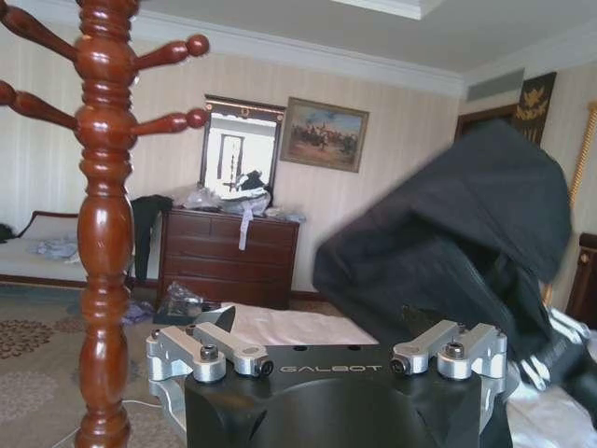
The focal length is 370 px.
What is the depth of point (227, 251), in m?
3.168
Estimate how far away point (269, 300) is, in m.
3.288
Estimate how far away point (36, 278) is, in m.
2.712
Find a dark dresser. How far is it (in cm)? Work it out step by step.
Position in the image: (201, 257)
Edges: (160, 253), (293, 267)
Size in pixels = √((293 - 160)² + (267 - 253)²) = 134 px
True size ≈ 113.6 cm
Depth = focal length · true size / size in pixels = 370 · 113.6 / 134 = 313.7 cm
